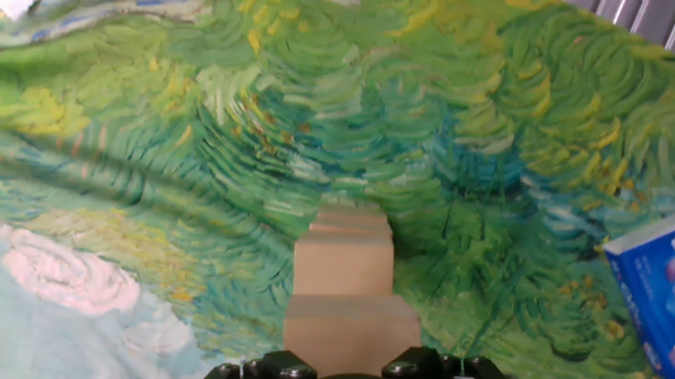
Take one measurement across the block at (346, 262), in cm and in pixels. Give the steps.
Physical size ≈ 6.0 cm
Edges: (294, 262), (393, 262)
Apparent size = 393 − 294 = 99 px
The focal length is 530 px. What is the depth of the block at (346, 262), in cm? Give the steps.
Distance from the camera = focal length × physical size / apparent size = 530 × 6.0 / 99 = 32.1 cm
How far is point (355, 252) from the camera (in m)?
0.32
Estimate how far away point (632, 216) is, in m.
0.55
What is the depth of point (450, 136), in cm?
54.9
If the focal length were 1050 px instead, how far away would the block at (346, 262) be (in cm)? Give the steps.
Distance from the camera = focal length × physical size / apparent size = 1050 × 6.0 / 99 = 63.6 cm
